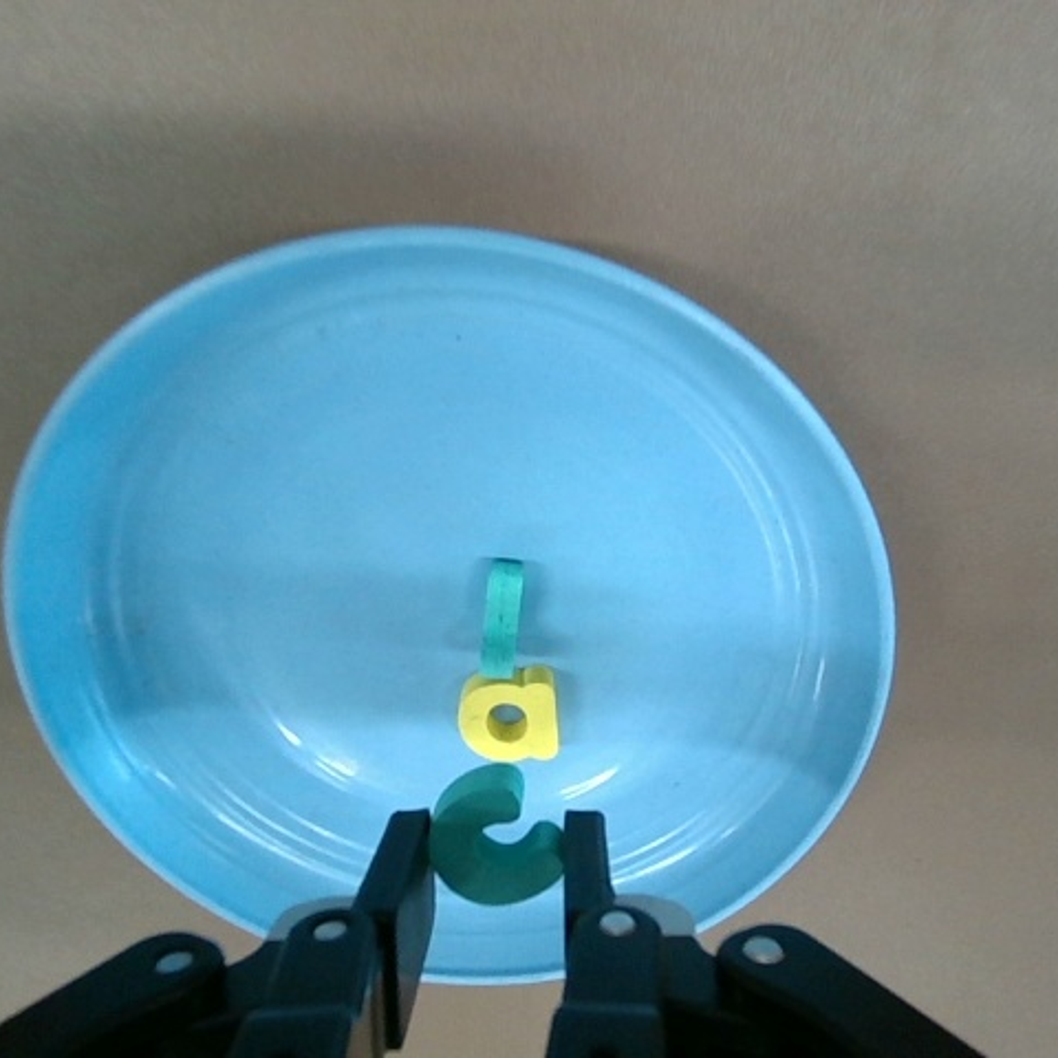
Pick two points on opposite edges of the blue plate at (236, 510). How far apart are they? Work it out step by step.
True span ~ 19.1 cm
Edges: (3, 582), (889, 578)
Span in pixels = sqrt((889 - 3)**2 + (582 - 578)**2) = 886 px
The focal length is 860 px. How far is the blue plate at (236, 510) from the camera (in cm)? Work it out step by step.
Depth = focal length * true span / span in pixels = 860 * 19.1 / 886 = 18.5 cm
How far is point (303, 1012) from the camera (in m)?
0.093
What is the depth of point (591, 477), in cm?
19.7
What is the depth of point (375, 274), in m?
0.170
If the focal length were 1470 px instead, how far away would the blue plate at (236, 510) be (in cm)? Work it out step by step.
Depth = focal length * true span / span in pixels = 1470 * 19.1 / 886 = 31.7 cm
